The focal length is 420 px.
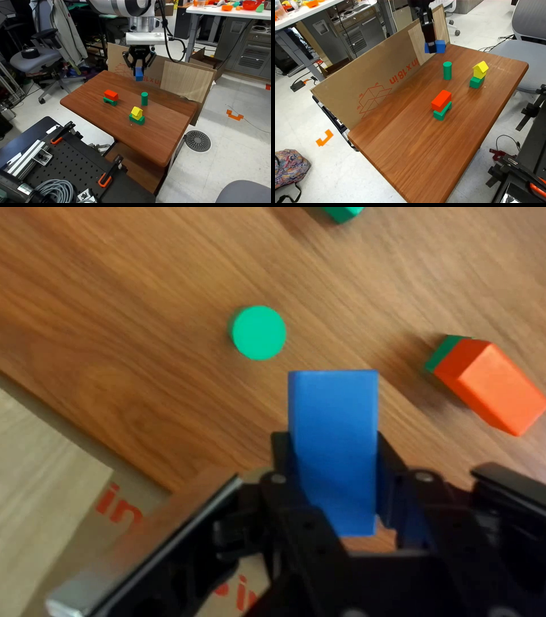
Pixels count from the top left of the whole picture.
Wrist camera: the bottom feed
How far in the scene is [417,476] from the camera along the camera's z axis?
13.0 cm

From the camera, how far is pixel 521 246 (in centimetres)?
30.9

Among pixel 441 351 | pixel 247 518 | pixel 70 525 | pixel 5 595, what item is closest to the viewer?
pixel 247 518

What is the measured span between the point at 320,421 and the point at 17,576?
0.587 ft

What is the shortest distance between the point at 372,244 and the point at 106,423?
0.230m

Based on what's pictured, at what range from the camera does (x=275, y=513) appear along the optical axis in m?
0.105

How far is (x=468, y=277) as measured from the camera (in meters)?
0.311

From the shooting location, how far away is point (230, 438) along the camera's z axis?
0.318 metres

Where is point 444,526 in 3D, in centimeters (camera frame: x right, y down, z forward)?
(4.0, 2.7, 9.9)

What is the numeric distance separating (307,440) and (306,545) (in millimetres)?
65

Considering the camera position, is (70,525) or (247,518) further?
(70,525)

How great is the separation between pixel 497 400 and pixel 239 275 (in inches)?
7.39

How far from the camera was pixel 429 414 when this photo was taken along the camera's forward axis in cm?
33.5

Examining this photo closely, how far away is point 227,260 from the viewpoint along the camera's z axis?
11.24 inches

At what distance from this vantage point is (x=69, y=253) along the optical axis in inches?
10.68

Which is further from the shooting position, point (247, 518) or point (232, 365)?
point (232, 365)

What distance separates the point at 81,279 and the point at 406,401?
251 millimetres

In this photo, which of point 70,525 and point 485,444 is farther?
point 485,444

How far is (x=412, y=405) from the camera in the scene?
33.0 centimetres

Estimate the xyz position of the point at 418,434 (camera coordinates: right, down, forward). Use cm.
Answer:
(11.6, 1.8, 33.7)

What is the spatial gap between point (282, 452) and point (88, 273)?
0.210m

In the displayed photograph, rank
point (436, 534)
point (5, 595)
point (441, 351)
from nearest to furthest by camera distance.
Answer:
point (436, 534) < point (5, 595) < point (441, 351)

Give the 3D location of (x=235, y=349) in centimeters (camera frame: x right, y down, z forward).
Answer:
(-2.7, -4.5, 30.3)
